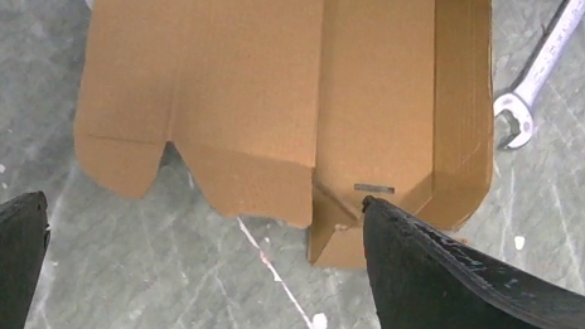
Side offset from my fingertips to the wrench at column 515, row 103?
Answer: I'd say 0.229 meters right.
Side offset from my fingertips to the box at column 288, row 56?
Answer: I'd say 0.042 meters right.
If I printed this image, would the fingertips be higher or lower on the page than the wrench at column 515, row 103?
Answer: In the image, the fingertips appear lower than the wrench at column 515, row 103.
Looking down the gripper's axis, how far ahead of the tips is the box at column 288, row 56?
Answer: 0.165 meters more.
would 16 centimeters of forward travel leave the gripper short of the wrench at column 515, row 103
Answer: Yep.
